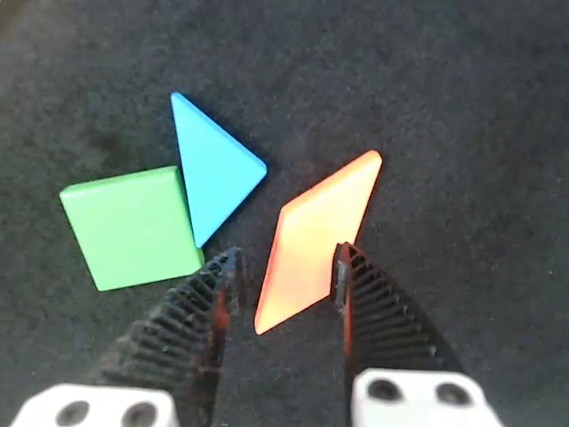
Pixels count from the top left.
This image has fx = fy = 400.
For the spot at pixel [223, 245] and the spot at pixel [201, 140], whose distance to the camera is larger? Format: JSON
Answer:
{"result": "spot at pixel [223, 245]"}
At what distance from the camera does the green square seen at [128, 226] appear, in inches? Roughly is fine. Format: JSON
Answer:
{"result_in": 5}
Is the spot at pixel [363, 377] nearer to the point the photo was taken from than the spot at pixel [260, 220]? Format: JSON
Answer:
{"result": true}
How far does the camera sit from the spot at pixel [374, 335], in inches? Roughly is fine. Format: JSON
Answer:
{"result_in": 4}
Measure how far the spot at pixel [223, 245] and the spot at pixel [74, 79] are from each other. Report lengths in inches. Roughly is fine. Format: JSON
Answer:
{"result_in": 3}
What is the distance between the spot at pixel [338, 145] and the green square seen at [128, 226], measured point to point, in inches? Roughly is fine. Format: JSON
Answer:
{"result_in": 3}
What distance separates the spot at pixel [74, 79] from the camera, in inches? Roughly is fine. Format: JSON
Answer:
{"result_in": 5}
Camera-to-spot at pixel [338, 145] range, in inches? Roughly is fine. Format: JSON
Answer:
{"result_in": 5}
